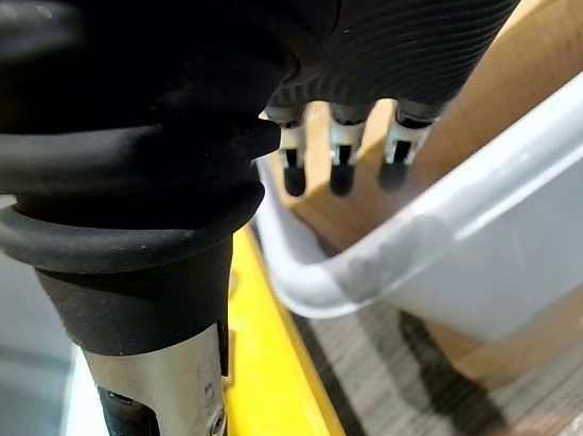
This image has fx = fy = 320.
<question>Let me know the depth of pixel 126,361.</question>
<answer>Maybe 6.3 centimetres.</answer>
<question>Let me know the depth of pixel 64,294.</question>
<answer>Maybe 5.6 centimetres.</answer>
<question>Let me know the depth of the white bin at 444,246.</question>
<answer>Maybe 15.8 centimetres.</answer>
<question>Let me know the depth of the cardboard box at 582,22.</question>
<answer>Maybe 15.4 centimetres.</answer>
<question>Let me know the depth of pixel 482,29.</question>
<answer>Maybe 6.5 centimetres.</answer>
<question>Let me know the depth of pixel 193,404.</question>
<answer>Maybe 7.4 centimetres.</answer>
